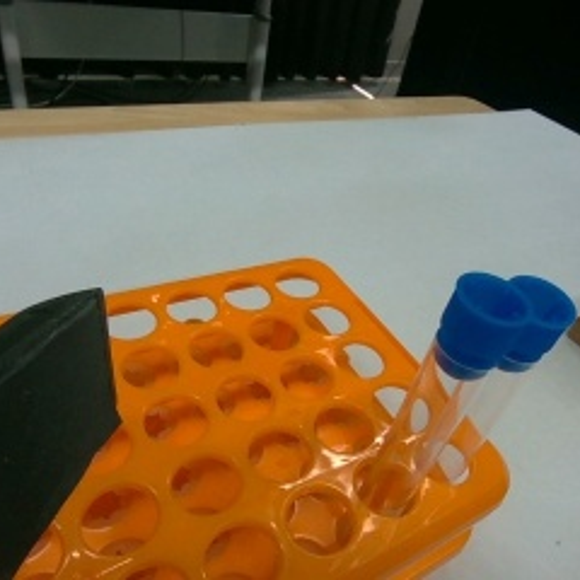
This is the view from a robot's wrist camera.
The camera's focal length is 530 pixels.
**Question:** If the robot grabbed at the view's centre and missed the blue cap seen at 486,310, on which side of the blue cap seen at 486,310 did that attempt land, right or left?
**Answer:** Left.

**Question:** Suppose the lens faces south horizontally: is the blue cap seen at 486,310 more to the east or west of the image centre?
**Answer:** West.

